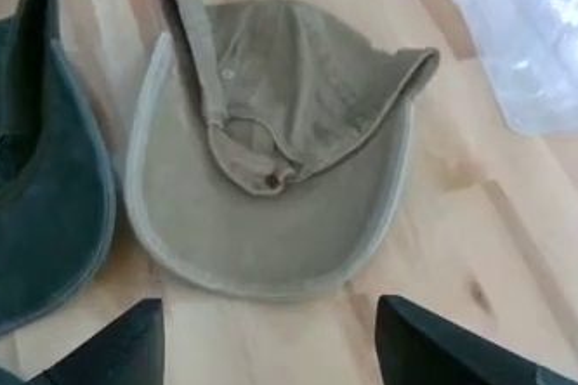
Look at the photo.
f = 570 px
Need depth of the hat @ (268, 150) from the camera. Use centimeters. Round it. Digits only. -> 37
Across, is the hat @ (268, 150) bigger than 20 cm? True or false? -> False
